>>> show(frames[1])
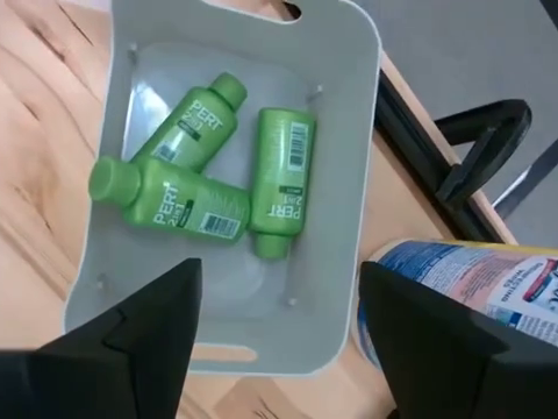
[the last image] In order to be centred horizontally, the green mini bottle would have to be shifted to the right.
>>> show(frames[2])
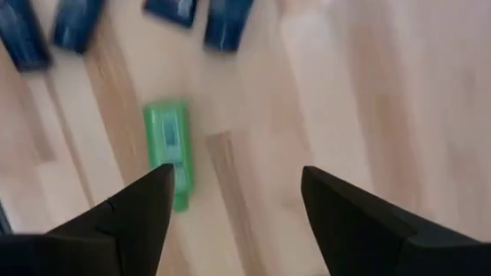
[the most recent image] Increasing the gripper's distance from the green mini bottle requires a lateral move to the right.
